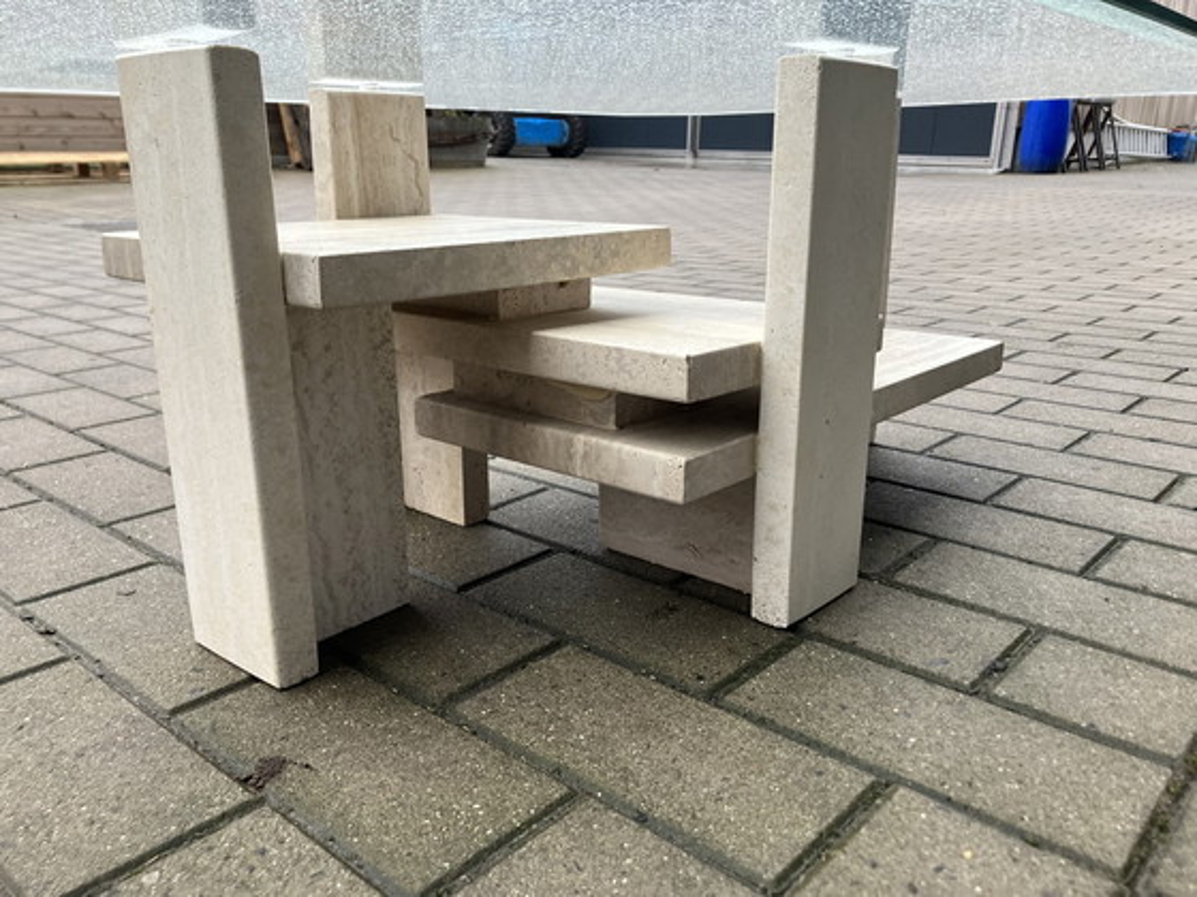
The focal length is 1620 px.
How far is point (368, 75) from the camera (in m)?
1.106
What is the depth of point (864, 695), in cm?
90.5
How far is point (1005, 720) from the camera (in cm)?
87.9
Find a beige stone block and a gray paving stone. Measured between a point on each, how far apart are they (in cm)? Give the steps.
Beige stone block: at (223, 355), depth ≈ 86.2 cm
Gray paving stone: at (960, 750), depth ≈ 85.3 cm
Difference across the image ≈ 44.2 cm
Depth difference = 86.2 − 85.3 = 0.9 cm
Total distance = √(difference across the image² + depth difference²) = √(44.2² + 0.9²) = 44.2 cm
